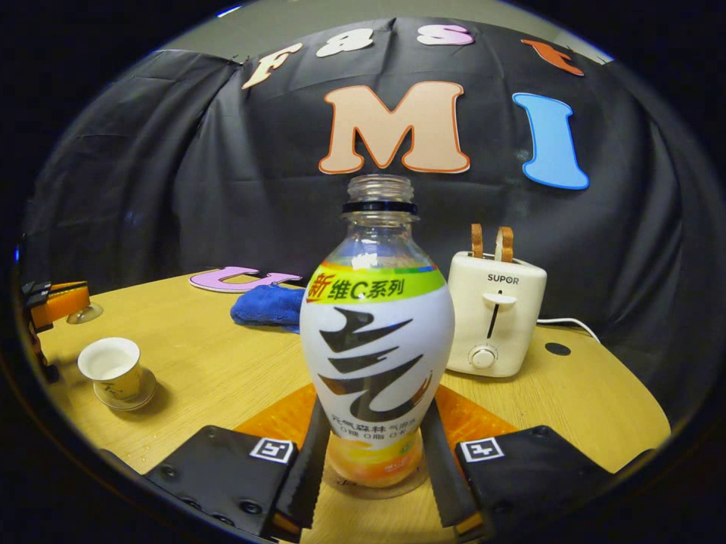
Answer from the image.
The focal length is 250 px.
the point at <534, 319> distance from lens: 0.23 metres
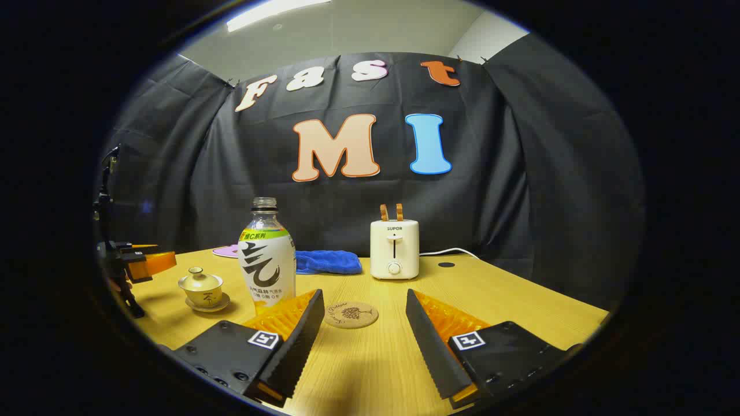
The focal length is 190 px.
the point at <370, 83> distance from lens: 0.76 metres
